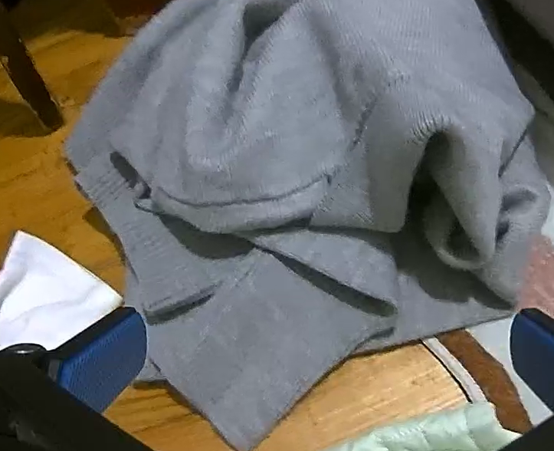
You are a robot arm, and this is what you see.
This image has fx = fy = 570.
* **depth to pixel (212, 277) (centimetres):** 34
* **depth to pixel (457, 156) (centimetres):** 27
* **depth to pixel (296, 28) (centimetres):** 34
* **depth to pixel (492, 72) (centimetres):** 35
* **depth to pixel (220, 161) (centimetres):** 33
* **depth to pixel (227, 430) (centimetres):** 30
